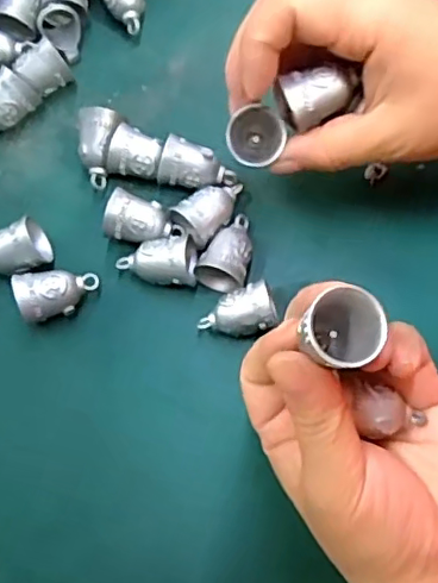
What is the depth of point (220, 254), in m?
0.311
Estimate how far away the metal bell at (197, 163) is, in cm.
33.4
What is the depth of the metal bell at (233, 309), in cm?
31.5
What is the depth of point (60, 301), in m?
0.308
